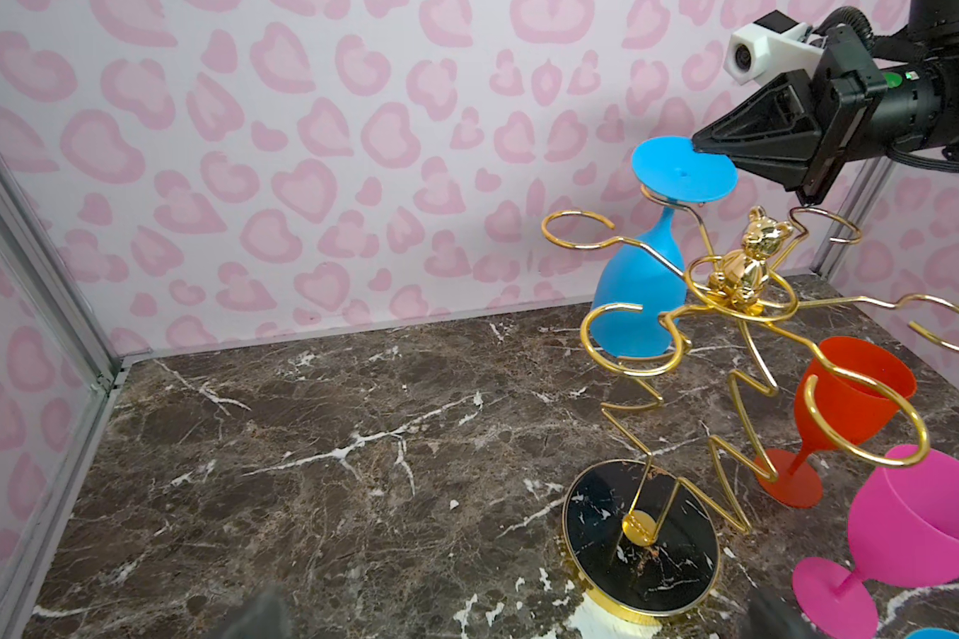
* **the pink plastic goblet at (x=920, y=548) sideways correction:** 29.8 cm to the right
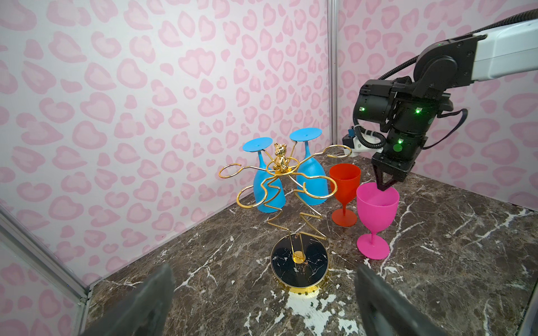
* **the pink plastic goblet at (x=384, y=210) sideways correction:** 26.3 cm to the right
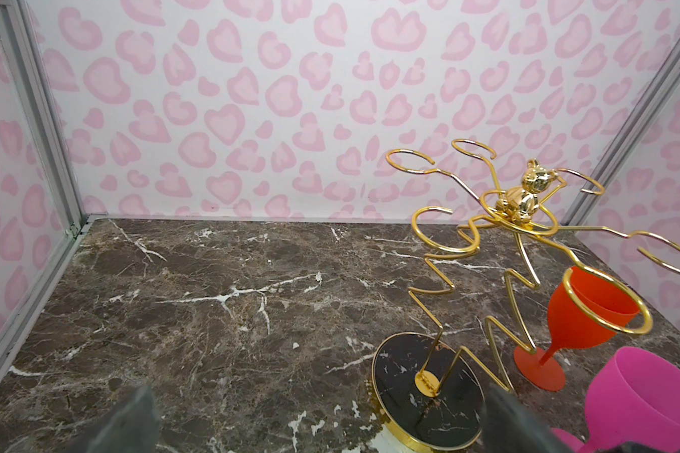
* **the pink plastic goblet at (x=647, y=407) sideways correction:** 31.6 cm to the right
